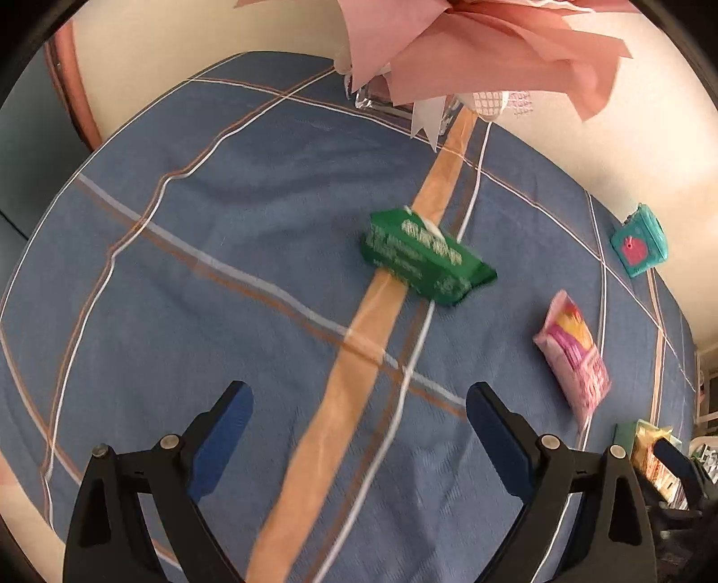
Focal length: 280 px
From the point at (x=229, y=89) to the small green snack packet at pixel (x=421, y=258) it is 34.1cm.
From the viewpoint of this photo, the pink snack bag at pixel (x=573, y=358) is 15.6cm away.
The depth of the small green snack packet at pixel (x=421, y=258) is 15.1cm.
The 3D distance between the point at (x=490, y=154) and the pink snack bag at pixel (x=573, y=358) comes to 24.4cm.
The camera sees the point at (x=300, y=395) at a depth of 14.8cm.
